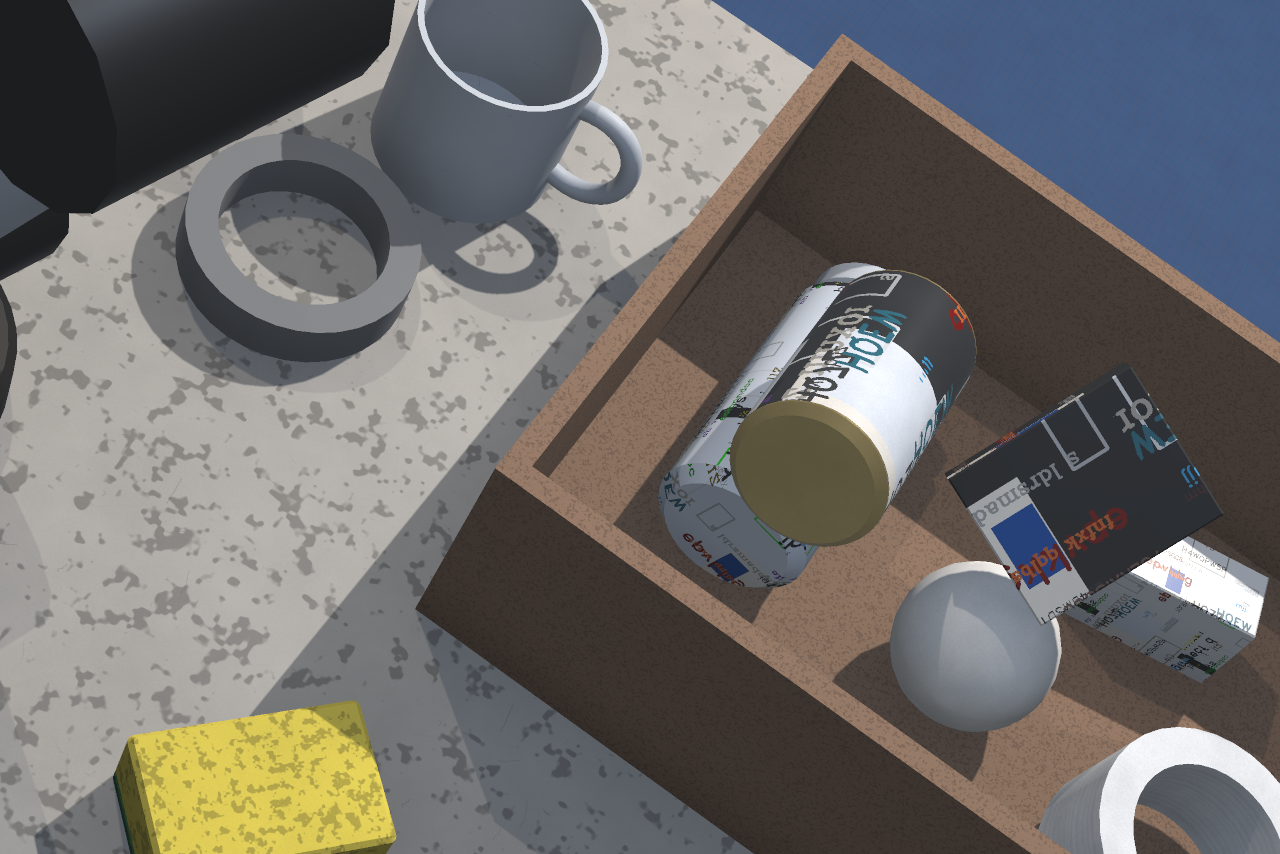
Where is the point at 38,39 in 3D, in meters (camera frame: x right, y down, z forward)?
(-0.162, -0.104, 0.687)

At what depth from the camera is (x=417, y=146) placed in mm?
1144

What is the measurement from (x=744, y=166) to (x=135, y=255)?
0.874 feet

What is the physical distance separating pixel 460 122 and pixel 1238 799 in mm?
443

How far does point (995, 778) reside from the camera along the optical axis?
111.1 centimetres

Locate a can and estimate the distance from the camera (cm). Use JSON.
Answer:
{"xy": [853, 409], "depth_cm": 98.2}

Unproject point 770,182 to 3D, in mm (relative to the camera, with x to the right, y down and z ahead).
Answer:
(61, -114, 1189)

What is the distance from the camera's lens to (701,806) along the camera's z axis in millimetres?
1053

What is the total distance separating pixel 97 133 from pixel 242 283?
0.40m

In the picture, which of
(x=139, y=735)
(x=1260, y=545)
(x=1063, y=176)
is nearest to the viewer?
(x=139, y=735)

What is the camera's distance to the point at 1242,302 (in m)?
2.28

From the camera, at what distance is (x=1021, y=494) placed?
3.421ft

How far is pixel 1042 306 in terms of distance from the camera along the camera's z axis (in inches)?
46.45

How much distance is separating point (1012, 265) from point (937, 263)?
0.129ft

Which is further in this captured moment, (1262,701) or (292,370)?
(1262,701)

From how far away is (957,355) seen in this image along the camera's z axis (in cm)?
105.2

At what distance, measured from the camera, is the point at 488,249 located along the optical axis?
117.1 centimetres

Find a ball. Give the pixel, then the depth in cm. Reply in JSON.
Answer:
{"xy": [972, 648], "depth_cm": 106.2}

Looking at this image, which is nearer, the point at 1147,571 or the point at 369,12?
the point at 369,12
